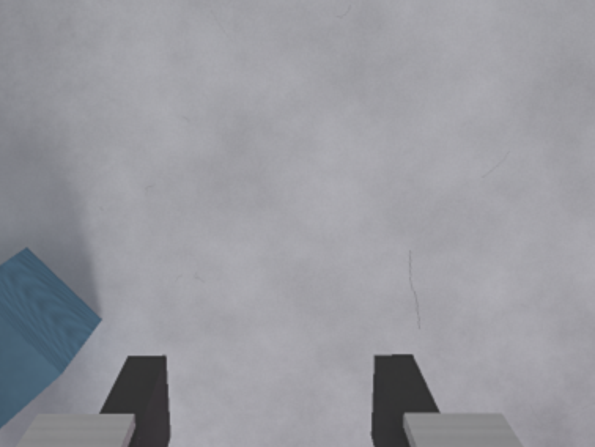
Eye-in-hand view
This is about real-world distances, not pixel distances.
> I'd like to know the distance between the spot at (199, 257) and the spot at (546, 99).
17.8 cm
> Let me know the depth of the spot at (546, 99).
25.7 cm
> Depth estimate for the spot at (331, 328), please.
28.7 cm
